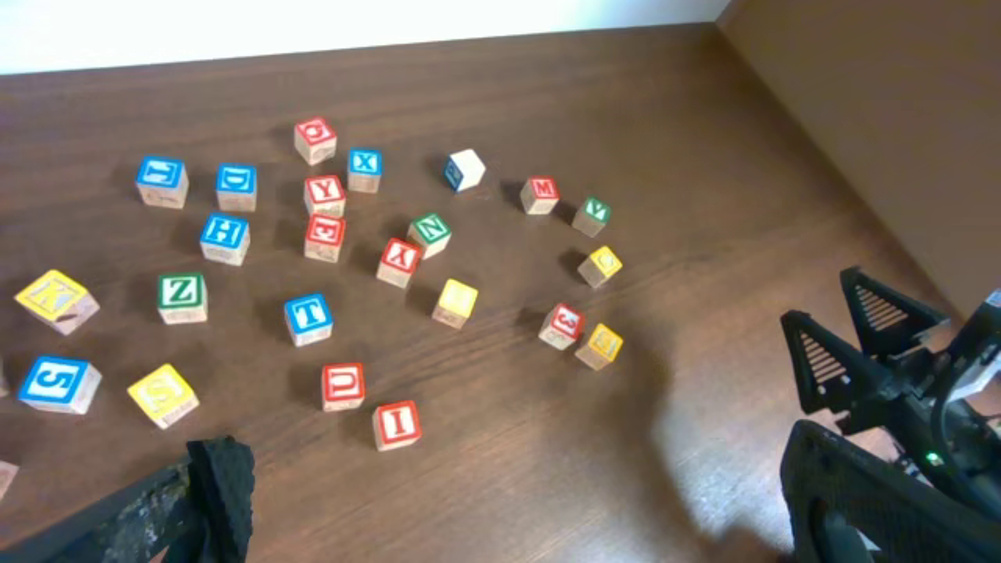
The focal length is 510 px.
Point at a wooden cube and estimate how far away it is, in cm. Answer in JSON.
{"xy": [161, 179], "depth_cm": 42.6}
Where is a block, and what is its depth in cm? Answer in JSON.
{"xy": [57, 299], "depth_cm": 36.0}
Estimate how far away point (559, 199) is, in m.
0.619
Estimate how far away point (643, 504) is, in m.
0.477
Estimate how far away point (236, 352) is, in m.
0.414
